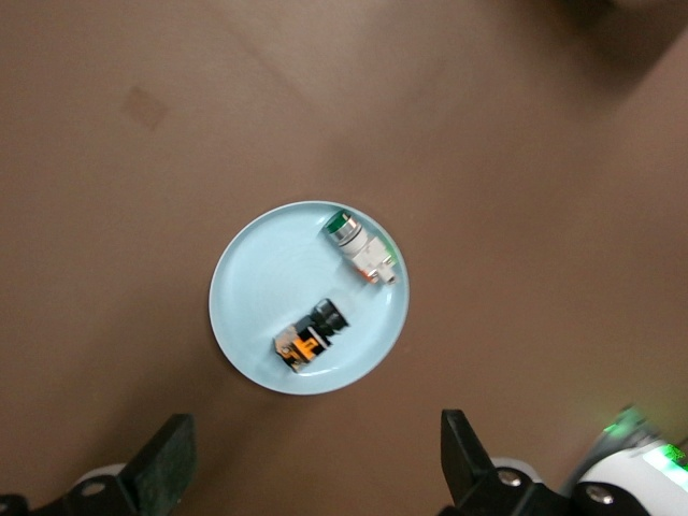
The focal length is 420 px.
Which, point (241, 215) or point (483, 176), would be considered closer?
point (241, 215)

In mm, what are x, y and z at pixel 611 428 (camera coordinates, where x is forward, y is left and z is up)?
(539, -344, -216)

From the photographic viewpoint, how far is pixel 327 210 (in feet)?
1.245

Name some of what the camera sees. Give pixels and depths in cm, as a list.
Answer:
- orange switch [310,334]: 37.3 cm
- blue plate [254,290]: 38.2 cm
- white-and-green component [360,246]: 37.2 cm

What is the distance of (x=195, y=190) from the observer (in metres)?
0.355

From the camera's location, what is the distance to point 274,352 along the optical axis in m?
0.398

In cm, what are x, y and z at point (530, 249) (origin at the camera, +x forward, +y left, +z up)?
(45.4, -20.0, 1.4)

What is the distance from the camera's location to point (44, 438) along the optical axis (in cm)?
36.1

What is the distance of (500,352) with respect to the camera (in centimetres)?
46.9

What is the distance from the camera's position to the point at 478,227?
0.432m

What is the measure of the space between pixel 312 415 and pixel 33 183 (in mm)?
319

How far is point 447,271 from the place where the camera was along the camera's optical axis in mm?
433

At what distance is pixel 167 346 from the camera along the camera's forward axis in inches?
14.72

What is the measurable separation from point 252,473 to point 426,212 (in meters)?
0.316

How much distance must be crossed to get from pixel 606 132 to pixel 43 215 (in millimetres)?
549

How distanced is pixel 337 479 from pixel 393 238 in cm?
26.7

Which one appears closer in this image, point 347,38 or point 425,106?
point 347,38

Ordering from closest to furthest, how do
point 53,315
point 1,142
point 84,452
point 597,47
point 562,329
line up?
point 1,142 < point 53,315 < point 84,452 < point 597,47 < point 562,329
